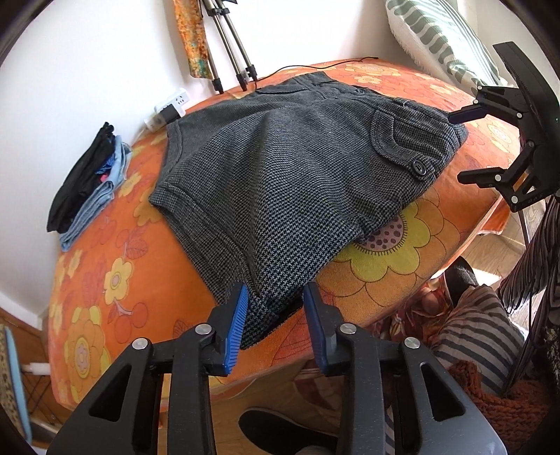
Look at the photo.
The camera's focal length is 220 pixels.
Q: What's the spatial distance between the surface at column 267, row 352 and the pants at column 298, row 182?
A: Taking depth into account, the surface at column 267, row 352 and the pants at column 298, row 182 are 134 mm apart.
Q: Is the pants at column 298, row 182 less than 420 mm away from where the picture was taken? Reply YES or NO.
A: YES
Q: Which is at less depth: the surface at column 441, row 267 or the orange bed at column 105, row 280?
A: Of the two, the surface at column 441, row 267 and the orange bed at column 105, row 280, the one nearest the camera is the surface at column 441, row 267.
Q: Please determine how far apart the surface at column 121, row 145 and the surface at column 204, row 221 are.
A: The estimated distance from the surface at column 204, row 221 to the surface at column 121, row 145 is 435 mm.
